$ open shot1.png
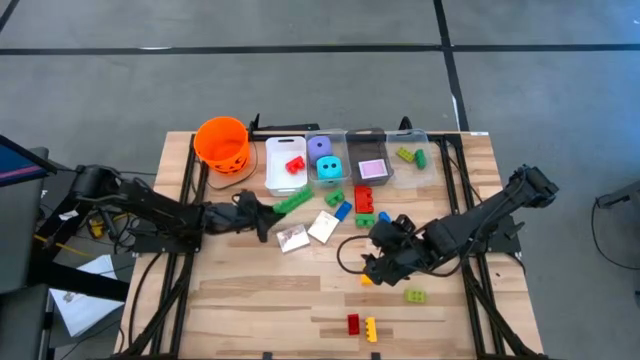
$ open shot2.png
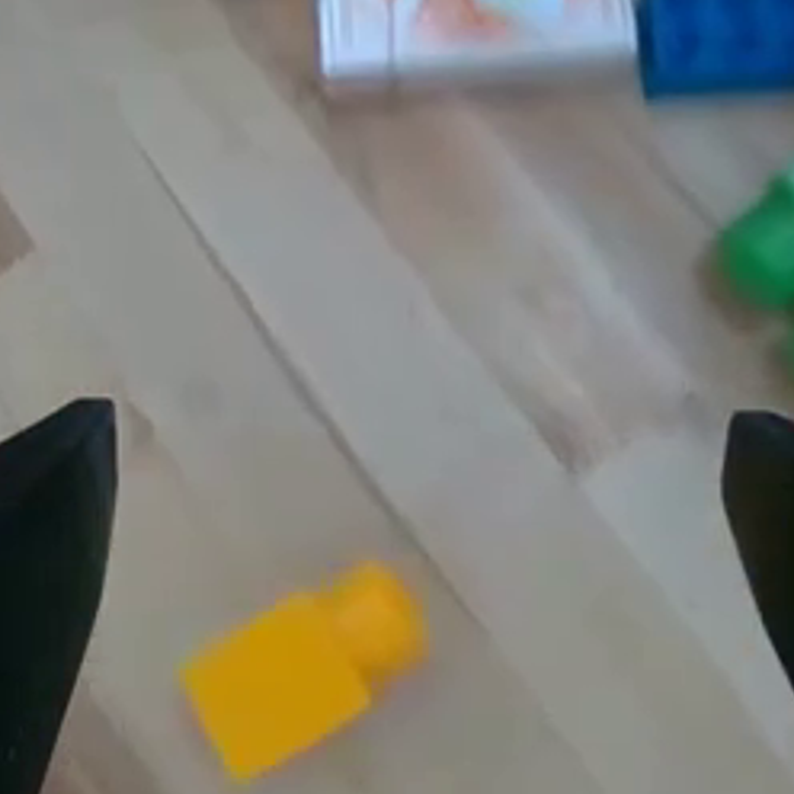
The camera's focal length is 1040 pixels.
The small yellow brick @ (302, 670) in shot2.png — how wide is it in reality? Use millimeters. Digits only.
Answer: 32
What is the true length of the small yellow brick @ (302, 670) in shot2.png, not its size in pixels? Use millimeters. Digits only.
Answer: 60
